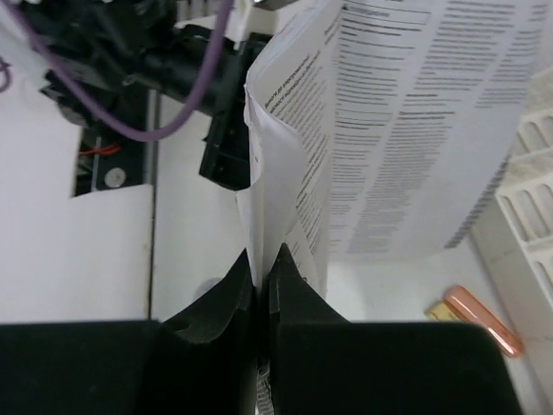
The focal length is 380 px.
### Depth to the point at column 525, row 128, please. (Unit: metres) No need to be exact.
0.45

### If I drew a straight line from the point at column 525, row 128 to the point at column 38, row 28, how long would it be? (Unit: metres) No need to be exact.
0.52

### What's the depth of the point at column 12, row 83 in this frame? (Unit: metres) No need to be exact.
0.65

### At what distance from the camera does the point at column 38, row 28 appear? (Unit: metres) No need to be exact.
0.30

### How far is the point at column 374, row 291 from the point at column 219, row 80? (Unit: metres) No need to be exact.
0.29

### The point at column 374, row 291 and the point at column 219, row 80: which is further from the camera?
point at column 374, row 291

